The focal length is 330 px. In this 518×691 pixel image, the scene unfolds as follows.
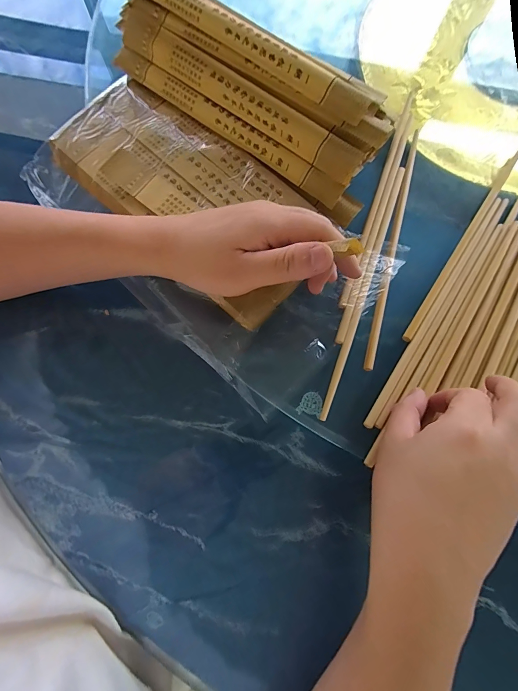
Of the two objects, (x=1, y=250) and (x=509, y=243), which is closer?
(x=1, y=250)

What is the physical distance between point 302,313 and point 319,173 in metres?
0.125

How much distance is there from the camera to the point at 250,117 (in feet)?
1.011

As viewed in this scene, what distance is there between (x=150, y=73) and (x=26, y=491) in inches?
16.11

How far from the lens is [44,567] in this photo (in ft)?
0.862

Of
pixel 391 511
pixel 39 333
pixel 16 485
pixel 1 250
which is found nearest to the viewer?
pixel 391 511

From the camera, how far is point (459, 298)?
0.300m

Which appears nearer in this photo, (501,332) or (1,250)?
(1,250)

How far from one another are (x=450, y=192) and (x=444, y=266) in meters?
0.085

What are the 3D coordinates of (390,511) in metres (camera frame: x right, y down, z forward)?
(0.079, 0.100, 0.197)

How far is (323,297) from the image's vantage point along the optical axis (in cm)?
32.4

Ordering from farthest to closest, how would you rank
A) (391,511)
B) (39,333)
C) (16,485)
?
(39,333)
(16,485)
(391,511)

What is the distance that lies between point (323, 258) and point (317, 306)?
118 millimetres

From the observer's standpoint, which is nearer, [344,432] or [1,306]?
[344,432]

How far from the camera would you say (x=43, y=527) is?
0.281 m

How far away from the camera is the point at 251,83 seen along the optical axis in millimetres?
300

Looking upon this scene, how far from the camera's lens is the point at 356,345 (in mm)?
288

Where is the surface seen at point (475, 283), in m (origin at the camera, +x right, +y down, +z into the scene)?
(0.195, -0.055, 0.304)

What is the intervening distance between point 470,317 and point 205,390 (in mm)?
248

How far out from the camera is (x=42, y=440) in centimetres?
29.9

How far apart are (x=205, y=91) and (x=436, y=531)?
39.2cm

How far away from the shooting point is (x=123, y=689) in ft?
0.744

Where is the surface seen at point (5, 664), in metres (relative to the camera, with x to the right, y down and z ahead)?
(-0.153, 0.193, 0.190)
